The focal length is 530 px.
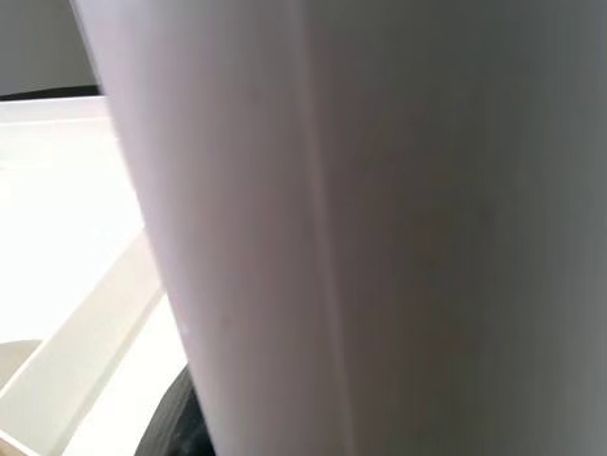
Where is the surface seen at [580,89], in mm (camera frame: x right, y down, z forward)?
(21, -11, 39)

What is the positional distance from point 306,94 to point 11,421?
0.449 ft

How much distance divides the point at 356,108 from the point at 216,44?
0.012m

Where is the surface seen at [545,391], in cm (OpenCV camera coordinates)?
(2.4, 1.6, 5.1)

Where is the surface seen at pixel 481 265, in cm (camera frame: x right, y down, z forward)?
(1.6, 0.3, 4.5)

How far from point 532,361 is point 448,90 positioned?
27 millimetres

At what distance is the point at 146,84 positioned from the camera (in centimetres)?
4.6

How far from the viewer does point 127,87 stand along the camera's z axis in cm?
4.7

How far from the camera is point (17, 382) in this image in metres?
0.152

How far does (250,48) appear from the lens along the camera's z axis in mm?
42

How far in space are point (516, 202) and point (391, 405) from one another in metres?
0.024

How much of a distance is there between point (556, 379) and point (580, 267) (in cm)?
1.3

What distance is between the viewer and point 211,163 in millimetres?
46

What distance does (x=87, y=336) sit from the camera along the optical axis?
0.567ft

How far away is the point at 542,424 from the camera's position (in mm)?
52

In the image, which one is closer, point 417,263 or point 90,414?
point 417,263

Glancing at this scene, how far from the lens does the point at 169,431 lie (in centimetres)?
6.5

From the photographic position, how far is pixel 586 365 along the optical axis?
0.165 feet

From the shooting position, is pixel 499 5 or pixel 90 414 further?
pixel 90 414
